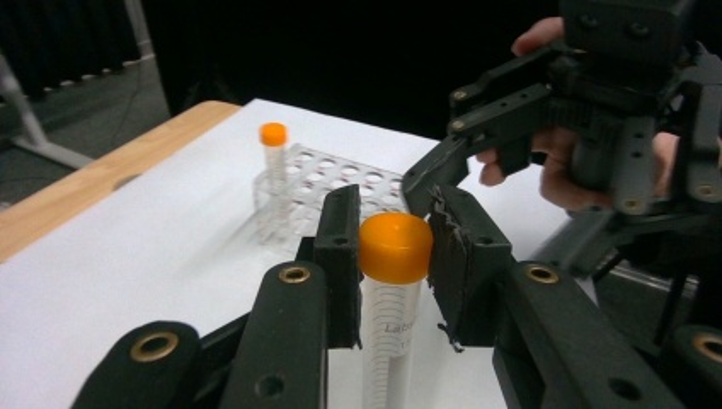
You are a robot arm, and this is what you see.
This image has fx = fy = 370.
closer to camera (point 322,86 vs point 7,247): Point 7,247.
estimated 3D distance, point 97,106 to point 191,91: 2.6 ft.
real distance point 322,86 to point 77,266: 3.3 ft.
